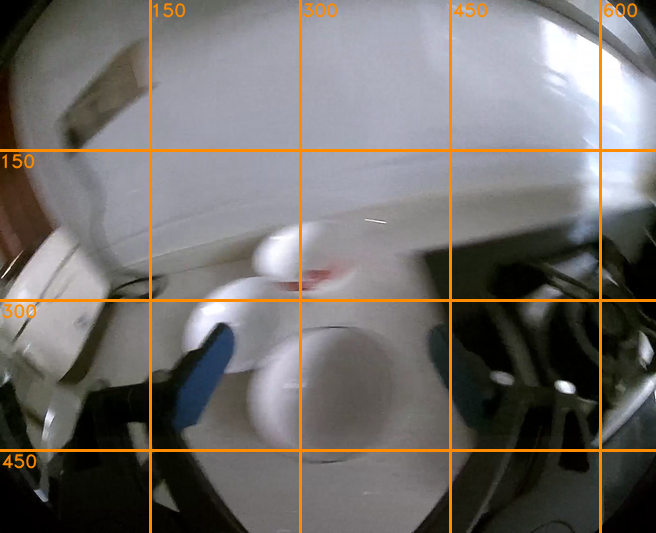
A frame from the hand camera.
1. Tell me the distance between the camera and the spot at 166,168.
approx. 31.9 centimetres
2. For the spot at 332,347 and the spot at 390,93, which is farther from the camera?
the spot at 390,93
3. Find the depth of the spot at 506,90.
approx. 25.0 centimetres
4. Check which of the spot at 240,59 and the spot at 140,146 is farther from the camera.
the spot at 140,146
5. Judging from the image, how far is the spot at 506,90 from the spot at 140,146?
approx. 58.1 centimetres
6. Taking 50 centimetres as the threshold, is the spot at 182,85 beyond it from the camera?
nope
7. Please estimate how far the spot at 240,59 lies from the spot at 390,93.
approx. 20.0 centimetres
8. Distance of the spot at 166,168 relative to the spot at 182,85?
approx. 13.6 centimetres
